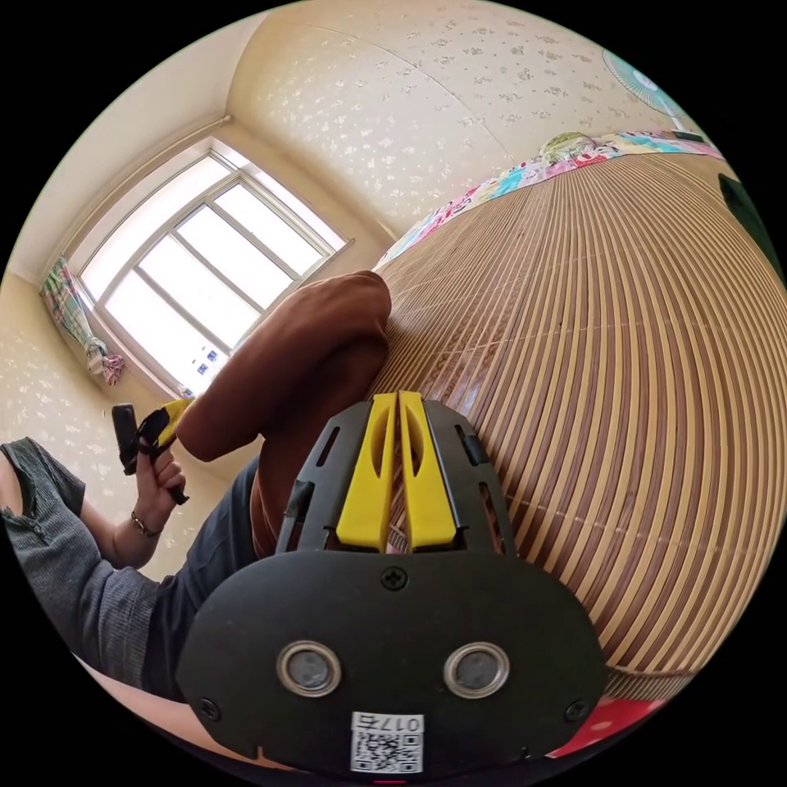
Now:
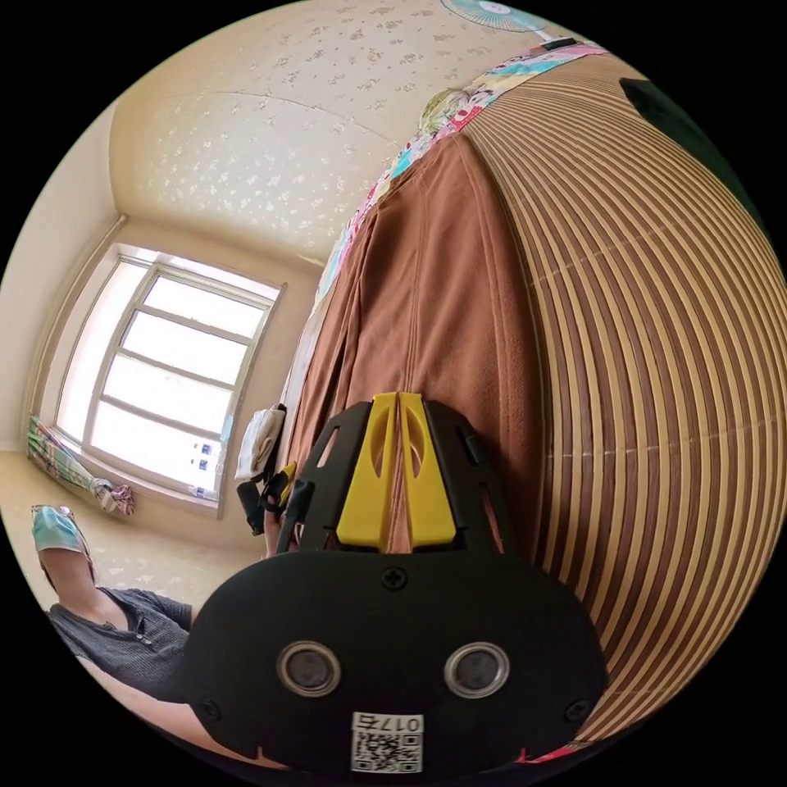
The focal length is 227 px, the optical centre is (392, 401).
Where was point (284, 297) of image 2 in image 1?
[348, 251]
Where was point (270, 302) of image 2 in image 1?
[331, 250]
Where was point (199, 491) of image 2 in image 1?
[187, 392]
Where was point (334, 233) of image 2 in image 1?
[420, 213]
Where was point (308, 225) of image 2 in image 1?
[399, 196]
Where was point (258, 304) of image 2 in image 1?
[319, 248]
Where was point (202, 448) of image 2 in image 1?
[208, 353]
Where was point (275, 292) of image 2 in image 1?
[341, 243]
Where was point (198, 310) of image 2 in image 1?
[262, 228]
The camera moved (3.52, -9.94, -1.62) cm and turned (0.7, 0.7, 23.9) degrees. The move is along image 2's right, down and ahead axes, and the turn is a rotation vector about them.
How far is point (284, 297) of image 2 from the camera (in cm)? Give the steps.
Match in image 1: (348, 251)
Lens distortion: too large to triangulate
Depth ≈ 172.3 cm
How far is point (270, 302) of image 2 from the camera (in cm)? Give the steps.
Match in image 1: (331, 250)
Lens distortion: too large to triangulate
Depth ≈ 177.5 cm
